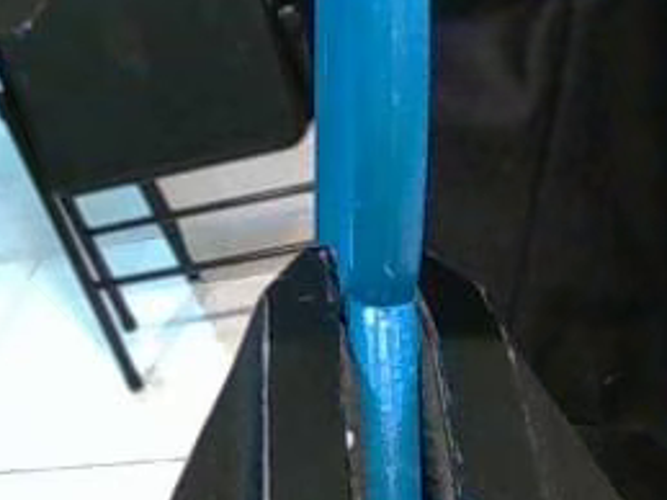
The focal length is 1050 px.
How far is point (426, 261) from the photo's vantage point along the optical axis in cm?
9.1

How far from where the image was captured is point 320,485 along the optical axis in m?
0.074

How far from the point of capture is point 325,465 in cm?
7.5

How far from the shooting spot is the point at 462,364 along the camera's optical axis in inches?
3.19

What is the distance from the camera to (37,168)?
1078 millimetres

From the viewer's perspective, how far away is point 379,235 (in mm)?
85

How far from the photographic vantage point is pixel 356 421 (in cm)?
8.0

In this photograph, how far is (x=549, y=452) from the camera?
7.7 centimetres

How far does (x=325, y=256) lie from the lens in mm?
92

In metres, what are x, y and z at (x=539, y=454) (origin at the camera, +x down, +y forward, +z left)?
(0.014, 0.076, -0.014)
